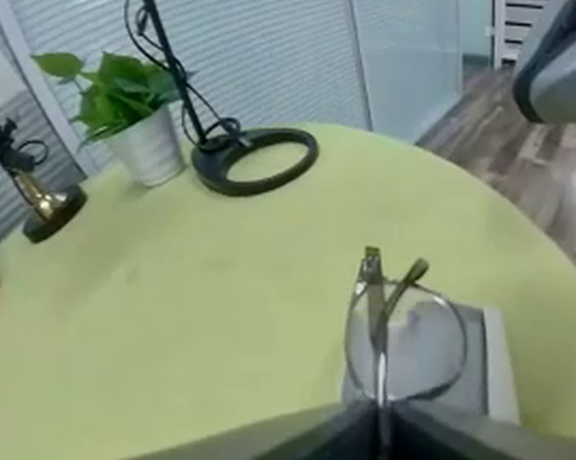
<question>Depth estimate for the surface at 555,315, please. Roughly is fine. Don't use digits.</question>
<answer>Sixteen centimetres</answer>
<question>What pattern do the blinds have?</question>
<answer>Thin parallel stripes</answer>
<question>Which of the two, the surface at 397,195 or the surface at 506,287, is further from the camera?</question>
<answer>The surface at 397,195</answer>
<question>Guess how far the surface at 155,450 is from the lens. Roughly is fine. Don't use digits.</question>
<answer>Nineteen centimetres</answer>
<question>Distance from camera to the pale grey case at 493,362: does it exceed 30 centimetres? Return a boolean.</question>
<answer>False</answer>
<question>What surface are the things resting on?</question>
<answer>They are on a yellow-green table with a rounded edge.</answer>
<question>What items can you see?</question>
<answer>Glasses, a grey and white box-like object, a potted plant, a black ring-shaped stand with a cable, and a small black and gold stand</answer>
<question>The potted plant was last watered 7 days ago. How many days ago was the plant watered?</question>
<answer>The plant was last watered 7 days ago.</answer>
